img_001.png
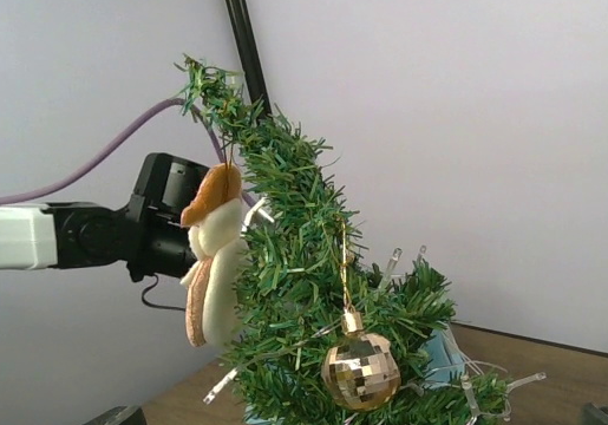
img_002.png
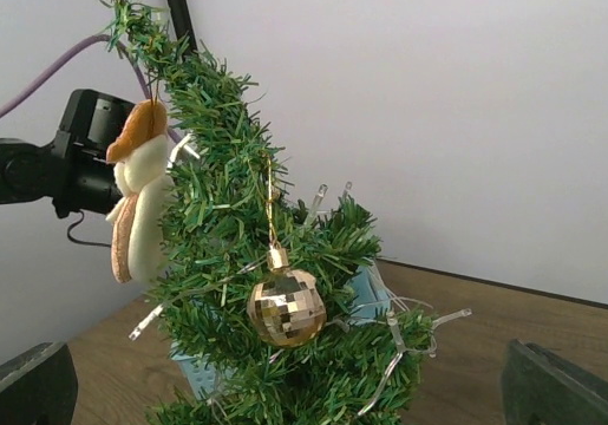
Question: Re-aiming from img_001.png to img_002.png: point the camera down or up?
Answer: down

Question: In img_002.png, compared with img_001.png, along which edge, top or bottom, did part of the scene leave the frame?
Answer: top

